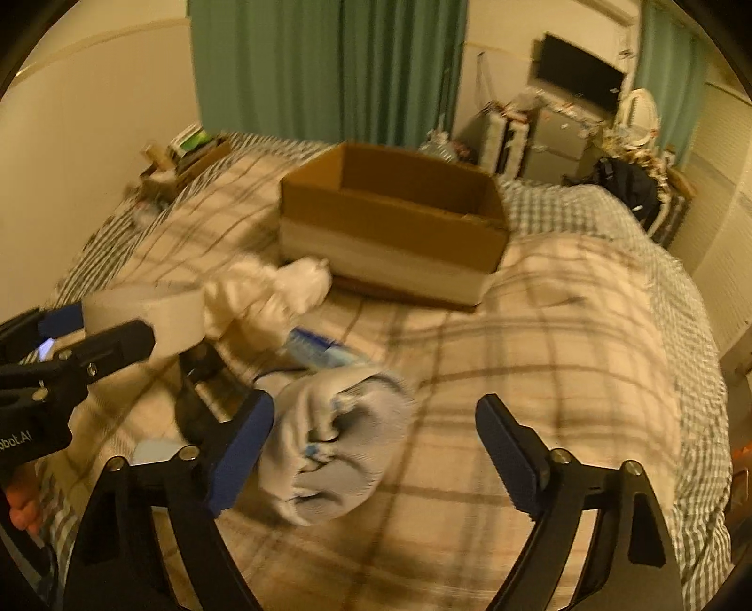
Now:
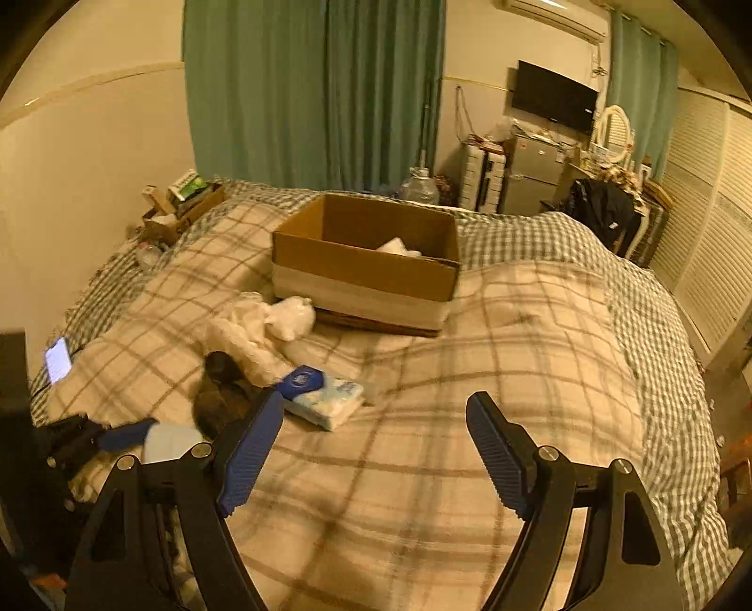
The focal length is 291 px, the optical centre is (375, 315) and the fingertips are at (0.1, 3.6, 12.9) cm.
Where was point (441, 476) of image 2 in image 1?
[497, 506]
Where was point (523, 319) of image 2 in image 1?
[572, 301]
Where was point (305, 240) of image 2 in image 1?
[319, 191]
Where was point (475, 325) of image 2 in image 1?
[518, 303]
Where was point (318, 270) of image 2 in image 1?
[336, 227]
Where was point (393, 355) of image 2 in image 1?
[425, 335]
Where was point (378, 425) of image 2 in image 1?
[413, 431]
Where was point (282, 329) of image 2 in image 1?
[291, 299]
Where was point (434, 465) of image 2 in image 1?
[489, 490]
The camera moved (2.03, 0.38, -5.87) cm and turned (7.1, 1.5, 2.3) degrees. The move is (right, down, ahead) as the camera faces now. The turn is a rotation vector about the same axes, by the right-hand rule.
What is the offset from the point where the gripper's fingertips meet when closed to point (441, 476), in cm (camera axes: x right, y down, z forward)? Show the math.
In image 1: (497, 506)
Lens distortion: too large to triangulate
Estimated depth ≈ 16.1 cm
Right of the camera ≈ 4.2 cm
Down from the camera ≈ 10.3 cm
Offset = (right, down, depth) − fingertips = (4.2, 10.3, 16.1) − (0.1, 3.6, 12.9) = (4.1, 6.7, 3.2) cm
If I closed now, would that point be between the fingertips? no
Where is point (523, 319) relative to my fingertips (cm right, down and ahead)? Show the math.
In image 1: (572, 301)
Lens distortion: too large to triangulate
Estimated depth ≈ 30.9 cm
Right of the camera ≈ 17.4 cm
Down from the camera ≈ 0.6 cm
Offset = (right, down, depth) − fingertips = (17.4, 0.6, 30.9) − (0.1, 3.6, 12.9) = (17.3, -3.0, 18.0) cm
If I closed now, would that point be between the fingertips? no
